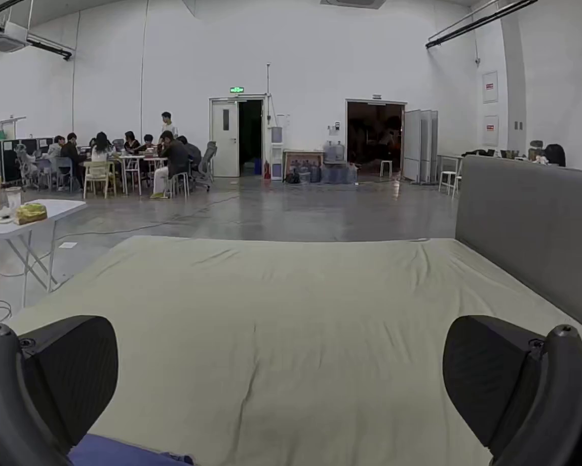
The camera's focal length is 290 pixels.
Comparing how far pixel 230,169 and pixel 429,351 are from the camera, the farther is pixel 230,169.
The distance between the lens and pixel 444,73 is 6.41 m.
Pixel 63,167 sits 4.52 m from the camera.
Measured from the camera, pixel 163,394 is 0.59 m away.
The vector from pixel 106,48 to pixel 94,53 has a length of 0.43 m.
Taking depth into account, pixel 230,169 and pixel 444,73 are 6.51 m apart.
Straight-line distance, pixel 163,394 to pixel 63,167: 6.03 m.
